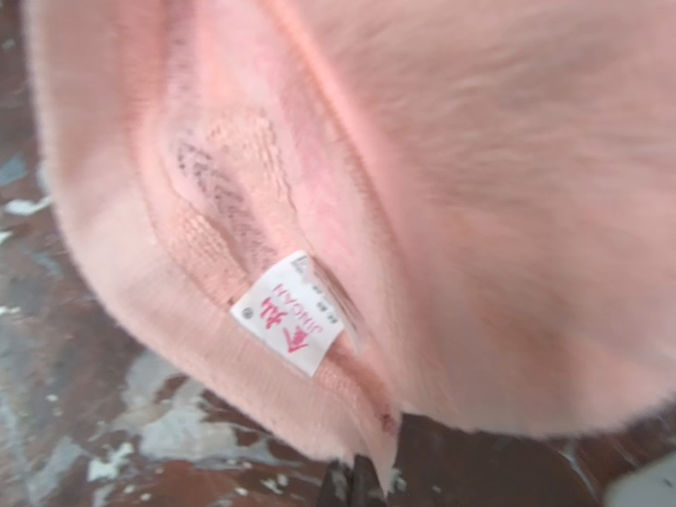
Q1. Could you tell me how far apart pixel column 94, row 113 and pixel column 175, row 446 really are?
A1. 9.4 cm

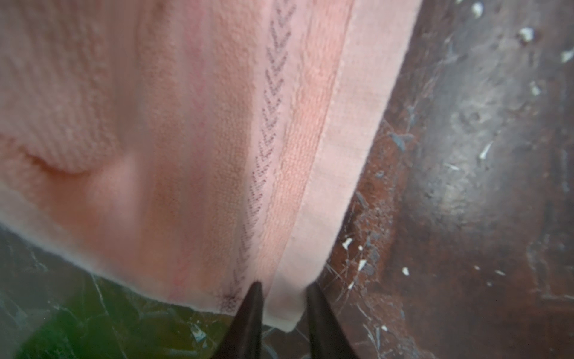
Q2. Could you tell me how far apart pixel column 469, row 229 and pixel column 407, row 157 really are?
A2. 3.4 cm

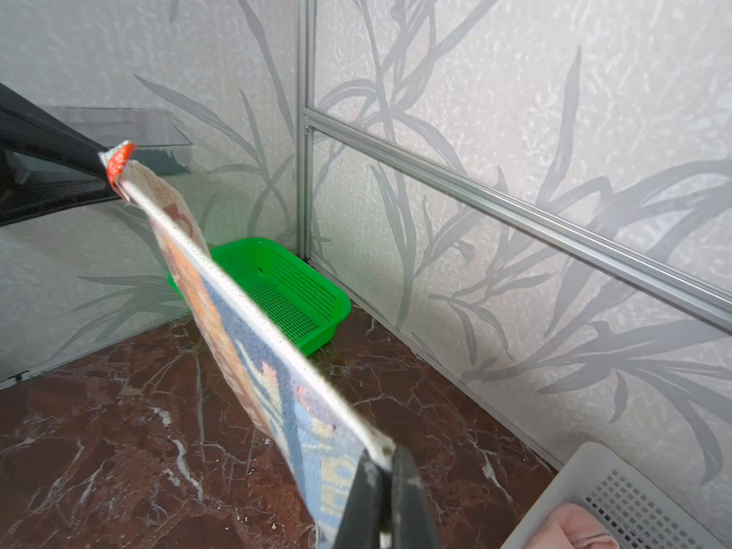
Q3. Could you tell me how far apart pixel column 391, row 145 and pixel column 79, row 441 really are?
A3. 71.8 cm

